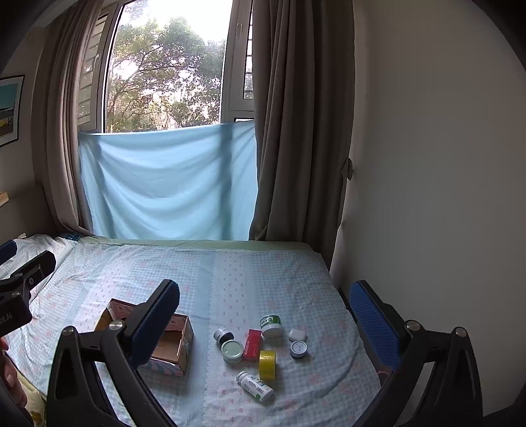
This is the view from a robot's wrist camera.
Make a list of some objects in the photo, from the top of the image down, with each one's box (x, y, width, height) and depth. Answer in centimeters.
- brown curtain: [250, 0, 104, 267]; 104.1 cm
- light blue cloth: [79, 121, 178, 119]; 114.9 cm
- open cardboard box: [95, 299, 98, 77]; 48.9 cm
- small round container: [260, 315, 23, 23]; 57.5 cm
- small round container: [213, 327, 21, 19]; 54.6 cm
- red box: [243, 329, 18, 32]; 51.3 cm
- small round container: [221, 340, 23, 24]; 51.3 cm
- small round container: [290, 341, 17, 18]; 52.2 cm
- yellow tape roll: [259, 350, 17, 31]; 43.4 cm
- white pill bottle: [236, 371, 38, 31]; 38.5 cm

